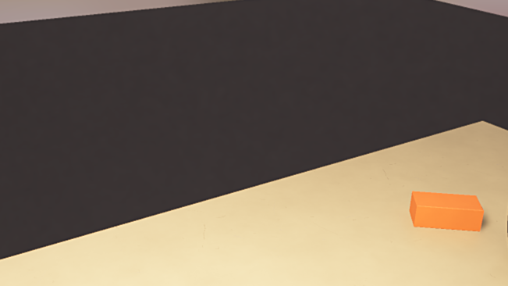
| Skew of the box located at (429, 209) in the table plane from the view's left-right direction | 4° |
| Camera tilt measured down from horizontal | 23° |
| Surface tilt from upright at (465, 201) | 90° |
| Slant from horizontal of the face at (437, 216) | 90° |
